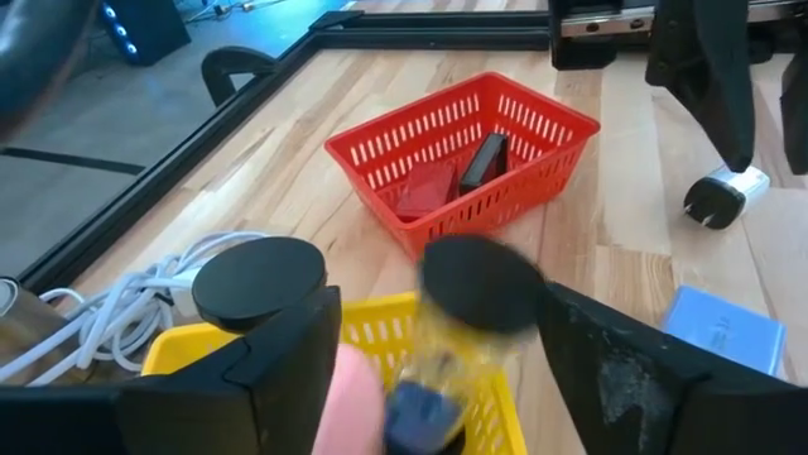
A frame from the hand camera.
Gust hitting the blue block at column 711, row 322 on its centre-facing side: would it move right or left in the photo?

right

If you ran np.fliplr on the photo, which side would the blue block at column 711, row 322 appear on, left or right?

left

